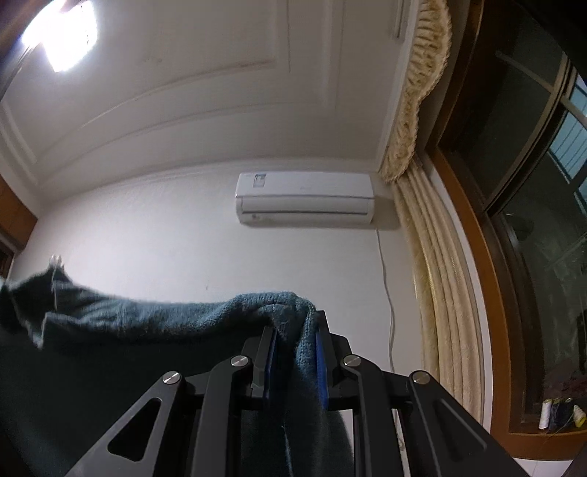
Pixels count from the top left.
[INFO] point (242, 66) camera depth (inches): 41.0
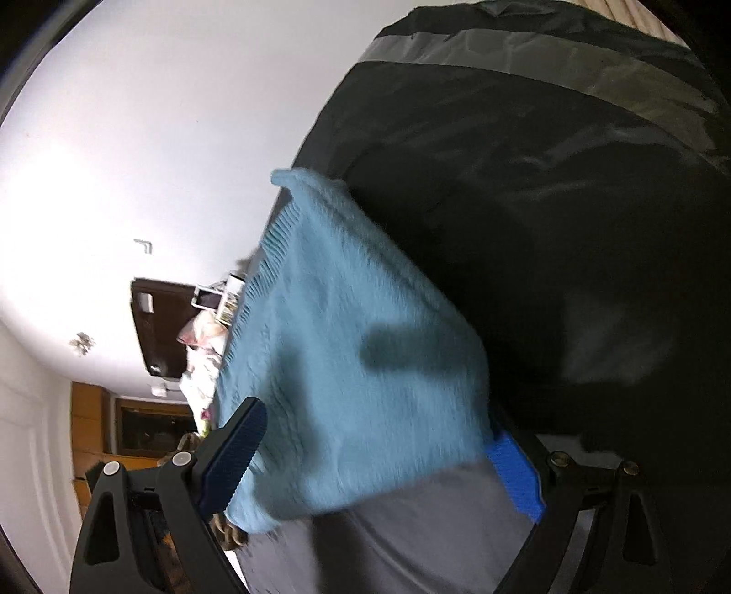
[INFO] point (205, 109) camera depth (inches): 20.8
